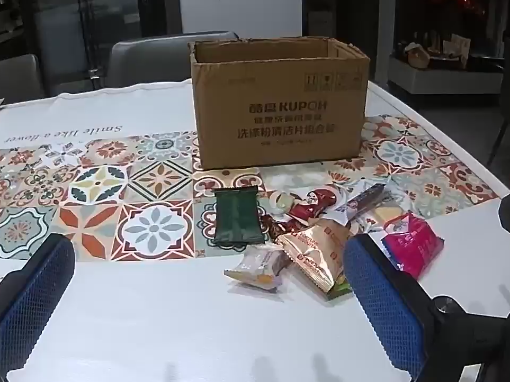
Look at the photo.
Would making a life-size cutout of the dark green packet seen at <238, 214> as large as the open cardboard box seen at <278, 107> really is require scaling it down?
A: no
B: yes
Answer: A
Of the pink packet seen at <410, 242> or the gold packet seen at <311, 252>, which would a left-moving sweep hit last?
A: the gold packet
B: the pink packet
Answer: A
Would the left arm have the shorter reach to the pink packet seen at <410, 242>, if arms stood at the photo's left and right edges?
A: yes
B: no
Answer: B
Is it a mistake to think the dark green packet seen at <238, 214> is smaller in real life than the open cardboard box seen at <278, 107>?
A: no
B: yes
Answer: A
